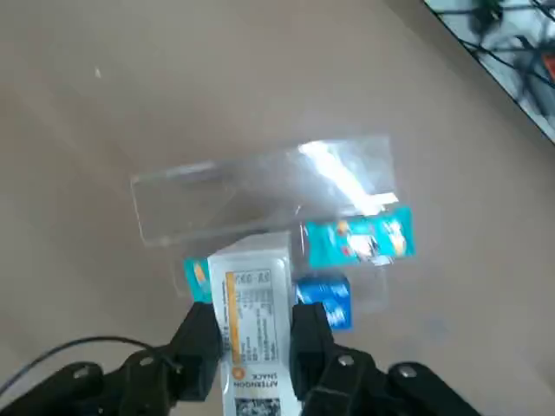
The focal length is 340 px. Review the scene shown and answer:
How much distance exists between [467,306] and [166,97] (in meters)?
0.565

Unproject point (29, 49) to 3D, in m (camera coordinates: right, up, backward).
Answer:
(-0.392, 0.254, -0.522)

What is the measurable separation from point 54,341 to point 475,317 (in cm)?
69.5

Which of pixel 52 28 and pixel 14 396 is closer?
pixel 52 28

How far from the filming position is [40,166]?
0.541 m

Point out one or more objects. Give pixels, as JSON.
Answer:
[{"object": "cookies", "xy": [251, 312]}]

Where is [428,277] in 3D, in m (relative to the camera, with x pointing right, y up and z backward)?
(0.228, -0.102, -0.512)

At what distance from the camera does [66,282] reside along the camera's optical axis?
0.558 meters

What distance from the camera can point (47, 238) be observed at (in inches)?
21.76

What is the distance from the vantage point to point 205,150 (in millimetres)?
518

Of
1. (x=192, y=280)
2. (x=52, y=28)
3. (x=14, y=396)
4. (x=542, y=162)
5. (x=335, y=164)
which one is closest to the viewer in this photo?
(x=335, y=164)

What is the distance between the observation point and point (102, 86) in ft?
1.704

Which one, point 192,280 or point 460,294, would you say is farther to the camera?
point 460,294

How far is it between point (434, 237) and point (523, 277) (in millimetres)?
148

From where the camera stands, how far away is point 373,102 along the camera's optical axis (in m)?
0.492

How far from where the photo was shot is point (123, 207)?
0.537 metres

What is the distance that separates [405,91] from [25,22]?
0.590 metres

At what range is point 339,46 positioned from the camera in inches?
19.17
